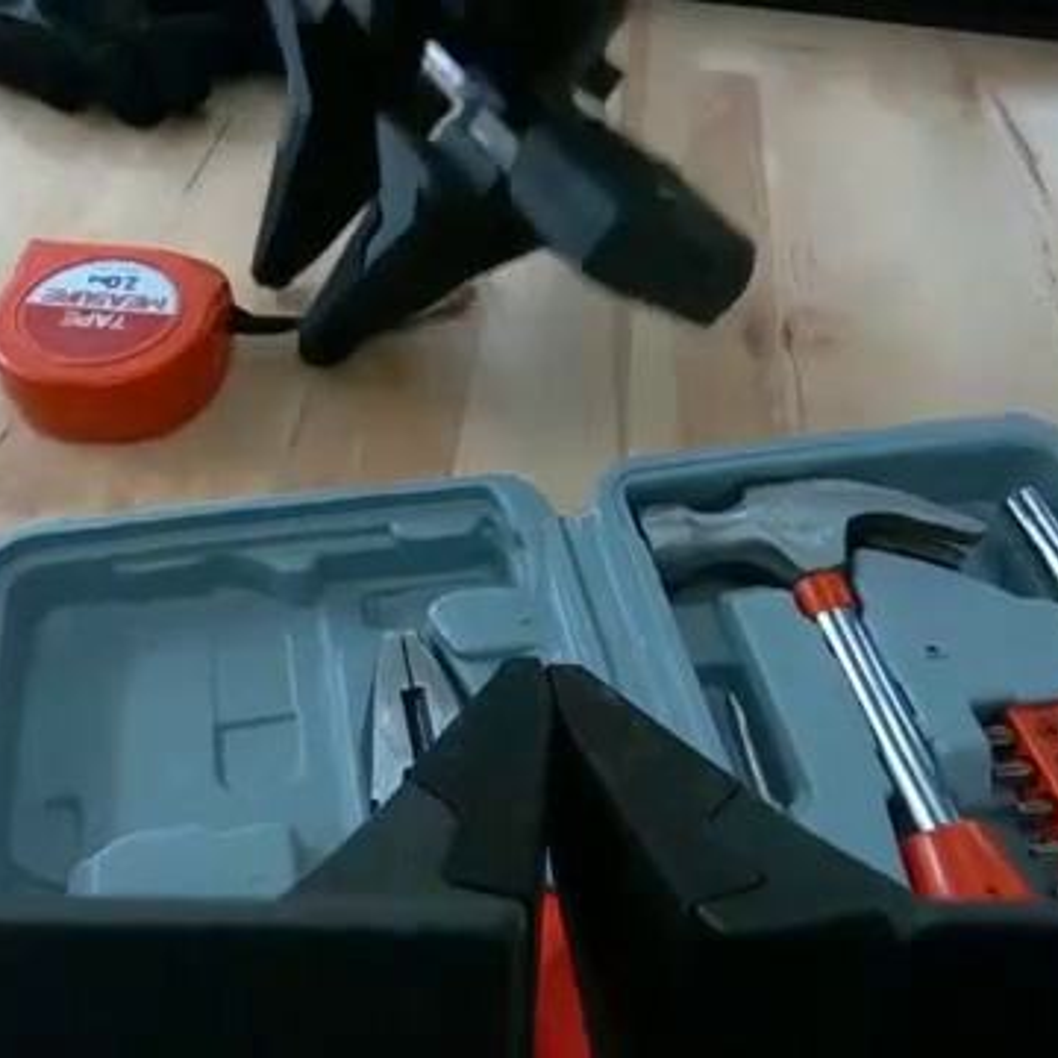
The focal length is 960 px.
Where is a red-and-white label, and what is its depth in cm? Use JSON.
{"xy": [104, 307], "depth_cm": 24.4}
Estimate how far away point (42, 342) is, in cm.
23.6
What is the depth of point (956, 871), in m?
0.168
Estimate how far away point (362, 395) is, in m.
0.260
